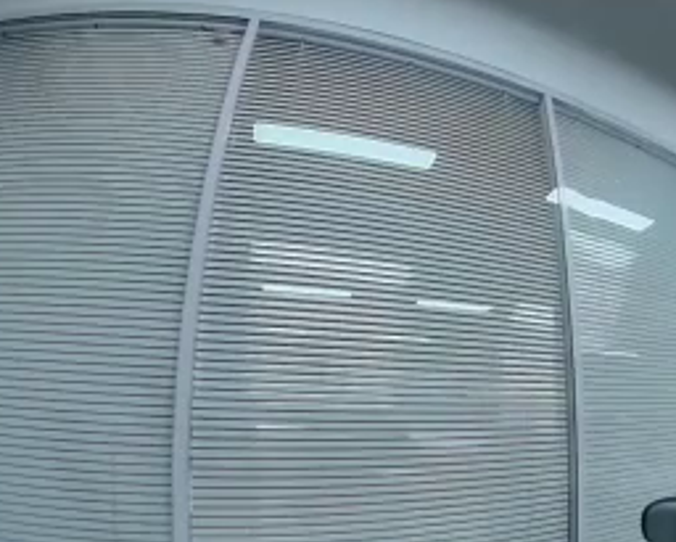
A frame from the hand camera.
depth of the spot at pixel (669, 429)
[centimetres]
105.6

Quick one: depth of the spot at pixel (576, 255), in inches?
49.4

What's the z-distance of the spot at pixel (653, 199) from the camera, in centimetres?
144.0

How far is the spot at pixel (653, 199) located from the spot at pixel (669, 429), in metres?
1.026

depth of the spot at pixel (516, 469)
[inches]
37.9

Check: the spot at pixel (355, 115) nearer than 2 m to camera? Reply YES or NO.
YES.

